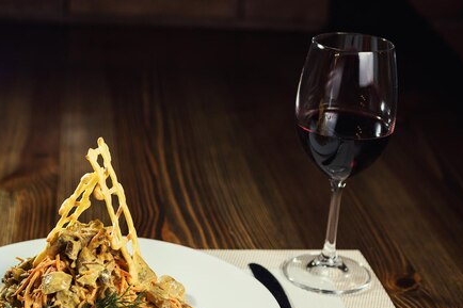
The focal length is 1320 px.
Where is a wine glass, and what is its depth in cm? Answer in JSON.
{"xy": [342, 139], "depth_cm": 110.1}
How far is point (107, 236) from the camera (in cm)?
100.4
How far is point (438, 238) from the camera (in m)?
1.319
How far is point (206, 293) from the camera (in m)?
1.045
